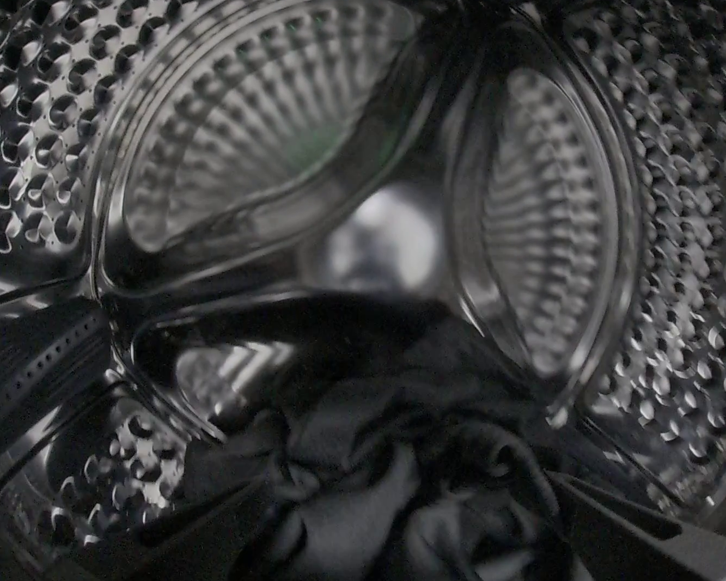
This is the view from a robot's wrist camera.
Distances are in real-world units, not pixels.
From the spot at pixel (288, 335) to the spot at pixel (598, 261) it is 30 cm.
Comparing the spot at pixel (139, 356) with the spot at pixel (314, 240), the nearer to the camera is the spot at pixel (314, 240).
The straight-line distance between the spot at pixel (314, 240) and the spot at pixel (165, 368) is 18 cm.
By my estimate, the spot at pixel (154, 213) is 20 cm from the camera.
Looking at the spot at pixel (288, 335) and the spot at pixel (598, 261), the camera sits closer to the spot at pixel (288, 335).
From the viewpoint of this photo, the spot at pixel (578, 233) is 25 cm away.
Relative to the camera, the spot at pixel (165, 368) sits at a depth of 22 cm.
